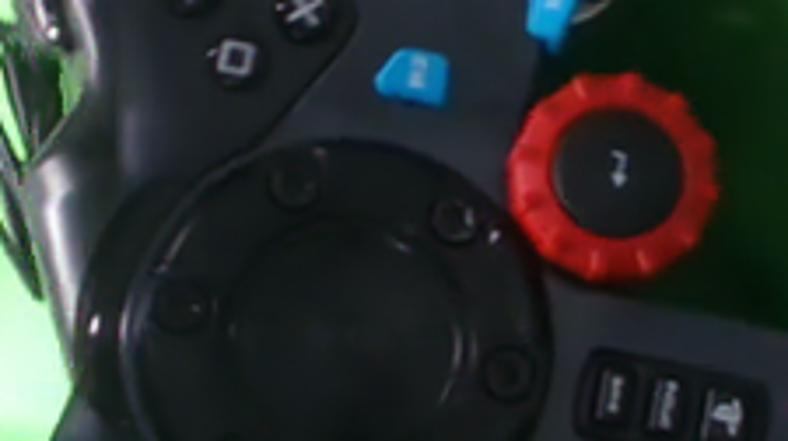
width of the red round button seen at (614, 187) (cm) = 3
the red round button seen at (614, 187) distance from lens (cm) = 27
